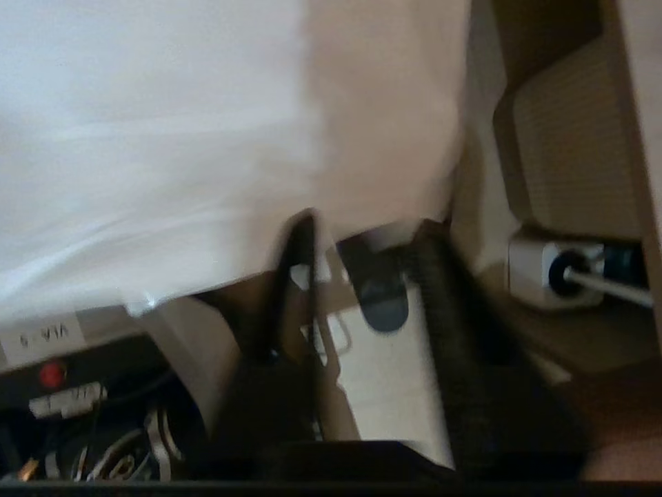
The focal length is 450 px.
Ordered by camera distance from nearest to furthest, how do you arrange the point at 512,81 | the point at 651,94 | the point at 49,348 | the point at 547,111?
1. the point at 651,94
2. the point at 49,348
3. the point at 547,111
4. the point at 512,81

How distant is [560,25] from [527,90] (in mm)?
161

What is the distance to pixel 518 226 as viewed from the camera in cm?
84.8

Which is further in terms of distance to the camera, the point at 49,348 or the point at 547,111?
the point at 547,111

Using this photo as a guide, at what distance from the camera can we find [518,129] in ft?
2.48

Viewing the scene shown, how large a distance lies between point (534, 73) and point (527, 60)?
0.085 ft

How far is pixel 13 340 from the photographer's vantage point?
22.48 inches

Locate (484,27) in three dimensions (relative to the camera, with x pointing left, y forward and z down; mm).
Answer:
(-266, 770, -383)

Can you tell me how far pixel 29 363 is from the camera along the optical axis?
0.57 m

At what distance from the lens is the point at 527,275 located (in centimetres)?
82.5

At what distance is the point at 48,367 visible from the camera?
56.6 centimetres

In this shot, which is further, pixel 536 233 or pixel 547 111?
pixel 536 233

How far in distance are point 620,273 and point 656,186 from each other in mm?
510

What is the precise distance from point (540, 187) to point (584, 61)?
20.9 centimetres

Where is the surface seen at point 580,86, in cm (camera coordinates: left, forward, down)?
(-33.3, 58.9, -21.6)

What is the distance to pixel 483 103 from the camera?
2.615ft

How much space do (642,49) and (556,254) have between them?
52.3cm

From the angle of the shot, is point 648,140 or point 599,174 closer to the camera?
point 648,140

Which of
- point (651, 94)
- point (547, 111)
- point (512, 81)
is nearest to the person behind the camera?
point (651, 94)

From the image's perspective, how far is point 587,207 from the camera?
640 mm

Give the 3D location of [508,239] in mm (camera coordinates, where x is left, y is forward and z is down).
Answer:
(-340, 854, -17)

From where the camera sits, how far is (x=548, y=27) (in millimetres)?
771

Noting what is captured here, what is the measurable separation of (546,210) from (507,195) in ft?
0.34
